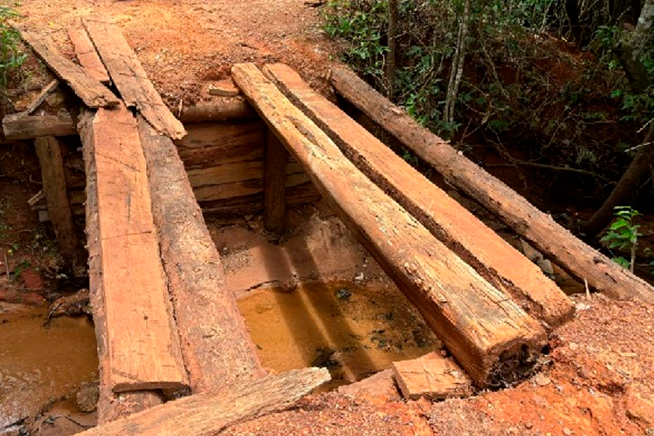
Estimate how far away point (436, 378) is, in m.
2.44
